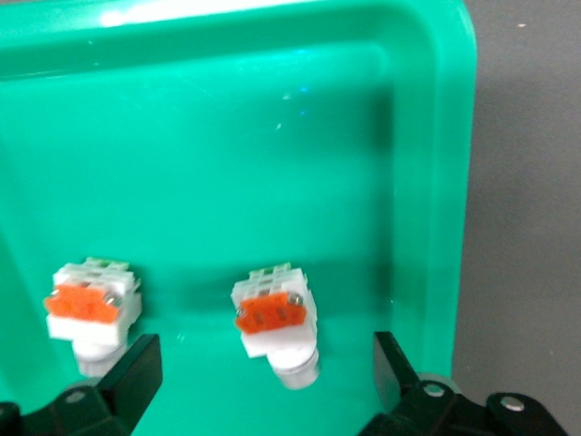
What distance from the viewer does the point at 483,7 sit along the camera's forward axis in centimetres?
14.8

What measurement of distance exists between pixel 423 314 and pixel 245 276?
0.095m

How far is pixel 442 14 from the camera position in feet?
0.406

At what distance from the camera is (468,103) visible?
0.438 ft

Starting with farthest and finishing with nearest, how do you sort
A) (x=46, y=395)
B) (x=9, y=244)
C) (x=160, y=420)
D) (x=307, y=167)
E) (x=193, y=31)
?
(x=160, y=420), (x=46, y=395), (x=9, y=244), (x=307, y=167), (x=193, y=31)

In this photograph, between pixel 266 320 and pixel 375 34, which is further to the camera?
pixel 266 320

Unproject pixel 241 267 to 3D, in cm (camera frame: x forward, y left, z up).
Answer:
(20.3, 2.7, -2.8)

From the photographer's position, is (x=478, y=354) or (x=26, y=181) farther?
(x=478, y=354)

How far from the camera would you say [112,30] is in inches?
5.45

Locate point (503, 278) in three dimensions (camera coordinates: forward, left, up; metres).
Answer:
(0.196, -0.116, -0.033)

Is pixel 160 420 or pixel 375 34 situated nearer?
pixel 375 34

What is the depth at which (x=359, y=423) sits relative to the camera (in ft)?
0.798

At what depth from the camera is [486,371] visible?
8.71 inches

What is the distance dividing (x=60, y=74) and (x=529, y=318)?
0.903ft

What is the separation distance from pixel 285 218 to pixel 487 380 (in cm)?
16.5

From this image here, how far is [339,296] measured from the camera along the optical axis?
0.206 meters

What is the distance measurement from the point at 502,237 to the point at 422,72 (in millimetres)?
100

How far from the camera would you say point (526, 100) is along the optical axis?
16.1 centimetres

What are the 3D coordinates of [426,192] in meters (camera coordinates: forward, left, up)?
(0.153, -0.057, 0.011)

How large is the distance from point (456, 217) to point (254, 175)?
0.311 feet

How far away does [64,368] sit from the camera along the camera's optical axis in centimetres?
23.9

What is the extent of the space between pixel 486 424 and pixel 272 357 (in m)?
0.112

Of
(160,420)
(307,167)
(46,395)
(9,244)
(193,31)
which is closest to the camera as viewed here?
(193,31)
